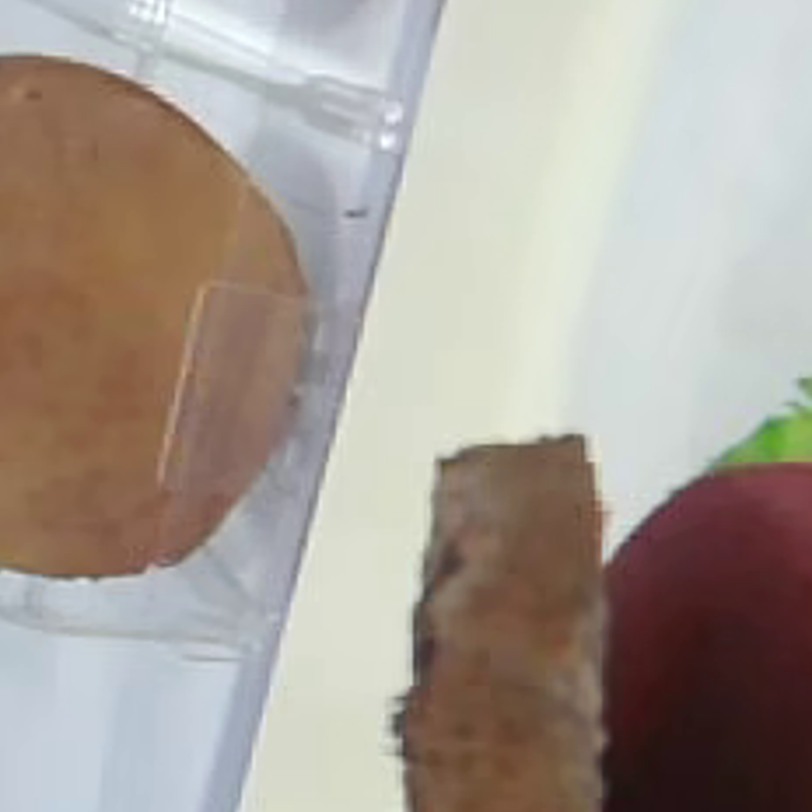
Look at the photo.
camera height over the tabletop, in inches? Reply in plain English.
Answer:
The camera is 5.2 inches above the tabletop.
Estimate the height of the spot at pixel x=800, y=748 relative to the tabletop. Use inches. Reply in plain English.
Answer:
Relative to the tabletop, the height of the spot at pixel x=800, y=748 is 1.2 inches.
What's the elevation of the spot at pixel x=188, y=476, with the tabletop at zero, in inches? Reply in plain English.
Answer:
The spot at pixel x=188, y=476 is 0.9 inches above the tabletop.
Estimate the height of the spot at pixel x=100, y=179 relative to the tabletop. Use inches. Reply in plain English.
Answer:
Relative to the tabletop, the height of the spot at pixel x=100, y=179 is 1.8 inches.
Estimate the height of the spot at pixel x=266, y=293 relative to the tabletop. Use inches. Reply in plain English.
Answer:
Relative to the tabletop, the height of the spot at pixel x=266, y=293 is 0.6 inches.
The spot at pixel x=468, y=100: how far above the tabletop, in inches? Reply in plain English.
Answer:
Measured up from the tabletop, the spot at pixel x=468, y=100 is at 0.7 inches.
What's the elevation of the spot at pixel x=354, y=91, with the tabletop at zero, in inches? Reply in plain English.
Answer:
The spot at pixel x=354, y=91 is 0.0 inches above the tabletop.
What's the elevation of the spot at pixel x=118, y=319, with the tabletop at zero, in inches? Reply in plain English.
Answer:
Relative to the tabletop, the height of the spot at pixel x=118, y=319 is 1.6 inches.
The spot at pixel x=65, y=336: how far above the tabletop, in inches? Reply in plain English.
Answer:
Measured up from the tabletop, the spot at pixel x=65, y=336 is at 1.9 inches.
